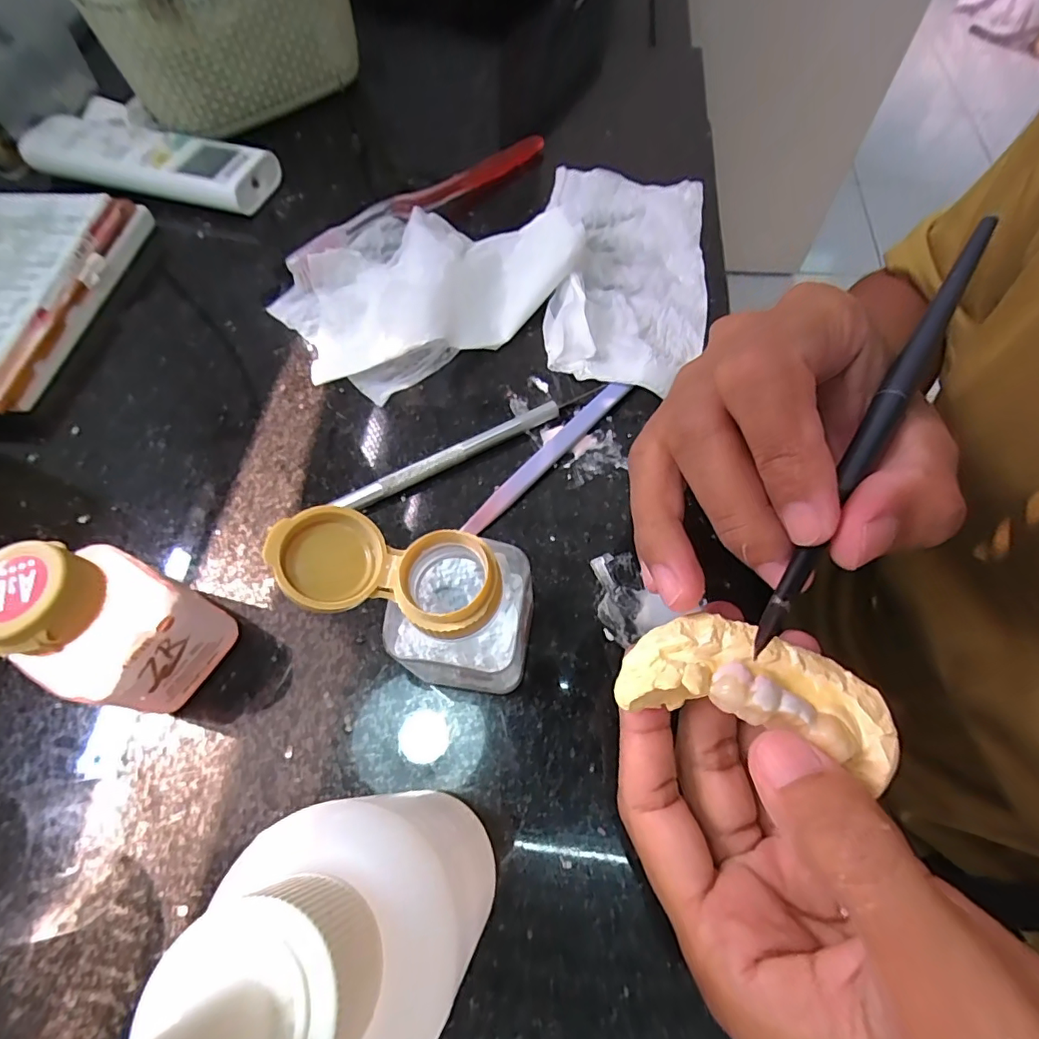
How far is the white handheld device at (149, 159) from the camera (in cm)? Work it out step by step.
Endpoints: (24, 134), (280, 185)
Actual span ≈ 17.3 cm
Span in the image = sqrt((280 - 24)^2 + (185 - 134)^2) = 261 px
Focal length ≈ 510 px
Distance from the camera = focal length * actual span / span in the image = 510 * 17.3 / 261 = 33.8 cm
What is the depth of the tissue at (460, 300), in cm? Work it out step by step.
Endpoints: (268, 306), (707, 289)
Actual span ≈ 23.7 cm
Span in the image = sqrt((707 - 268)^2 + (306 - 289)^2) = 439 px
Distance from the camera = focal length * actual span / span in the image = 510 * 23.7 / 439 = 27.5 cm
